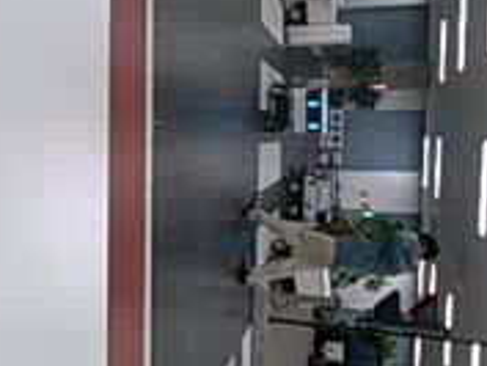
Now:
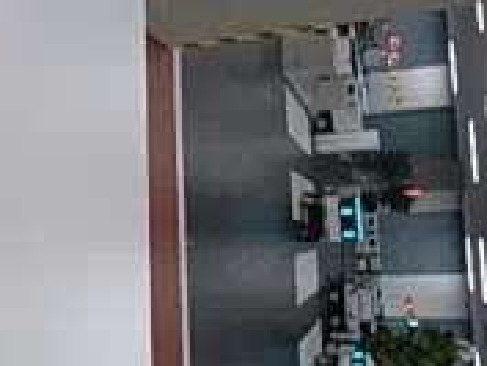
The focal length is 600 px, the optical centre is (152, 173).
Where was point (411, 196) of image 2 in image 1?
[377, 93]
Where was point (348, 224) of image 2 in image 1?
[313, 116]
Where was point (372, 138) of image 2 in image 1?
[345, 33]
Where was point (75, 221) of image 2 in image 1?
[37, 32]
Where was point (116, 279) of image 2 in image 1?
[76, 96]
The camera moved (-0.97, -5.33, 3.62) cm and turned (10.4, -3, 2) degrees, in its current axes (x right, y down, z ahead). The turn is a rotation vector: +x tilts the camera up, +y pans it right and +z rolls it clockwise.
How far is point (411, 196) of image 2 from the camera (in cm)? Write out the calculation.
Same point in image 1: (377, 93)
Lens distortion: small
With the camera's turn undone = (377, 93) rotated by (-10.4, 3, -2) degrees = (410, 193)
Shift in y = 193 − 196 = -3 px, too small to triangulate
Depth ≈ 1150.6 cm
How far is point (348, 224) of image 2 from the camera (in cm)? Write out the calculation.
Same point in image 1: (313, 116)
Lens distortion: small
With the camera's turn undone = (313, 116) rotated by (-10.4, 3, -2) degrees = (347, 219)
Shift in y = 219 − 224 = -5 px, too small to triangulate
Depth ≈ 658.8 cm
